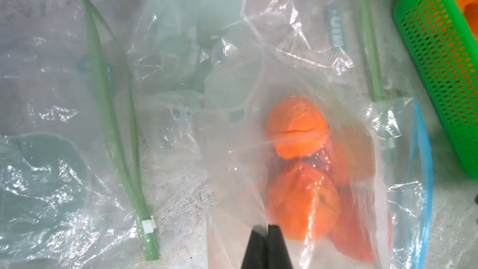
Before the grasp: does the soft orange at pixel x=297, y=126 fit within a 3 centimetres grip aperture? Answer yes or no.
no
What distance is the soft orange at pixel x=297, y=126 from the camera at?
~23.5 centimetres
